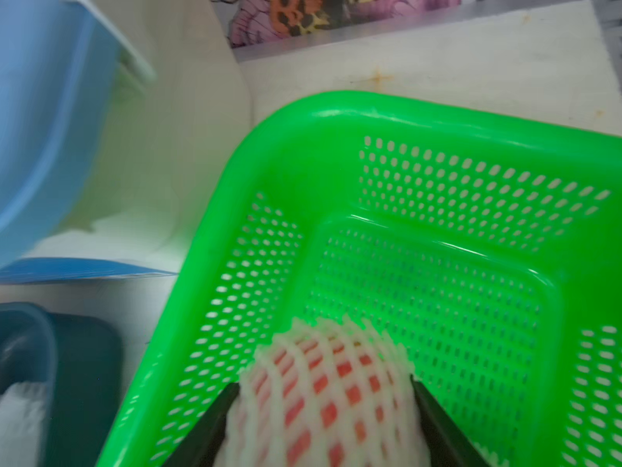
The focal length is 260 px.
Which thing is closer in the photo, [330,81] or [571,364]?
[571,364]

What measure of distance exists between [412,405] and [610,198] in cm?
14.6

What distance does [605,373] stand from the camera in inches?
5.52

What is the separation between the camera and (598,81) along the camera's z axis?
0.22m

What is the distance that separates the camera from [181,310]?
14.7 cm

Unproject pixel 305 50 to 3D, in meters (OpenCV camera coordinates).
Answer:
(-0.005, -0.189, 0.298)

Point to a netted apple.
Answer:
(323, 376)

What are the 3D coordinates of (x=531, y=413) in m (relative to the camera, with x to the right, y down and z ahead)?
(0.151, 0.114, 0.165)

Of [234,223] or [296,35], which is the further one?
[296,35]

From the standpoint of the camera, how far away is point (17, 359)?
273 mm

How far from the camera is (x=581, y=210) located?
0.449 ft

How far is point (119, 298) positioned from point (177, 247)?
154 millimetres

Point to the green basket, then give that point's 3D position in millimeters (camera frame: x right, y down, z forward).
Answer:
[403,121], at (53, -58, 146)

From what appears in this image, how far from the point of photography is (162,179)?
14.2cm

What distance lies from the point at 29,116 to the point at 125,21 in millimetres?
49

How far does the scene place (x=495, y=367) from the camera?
0.18 m

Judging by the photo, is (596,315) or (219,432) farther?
(596,315)

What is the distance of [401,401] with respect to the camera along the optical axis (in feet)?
0.25

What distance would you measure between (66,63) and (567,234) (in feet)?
0.81
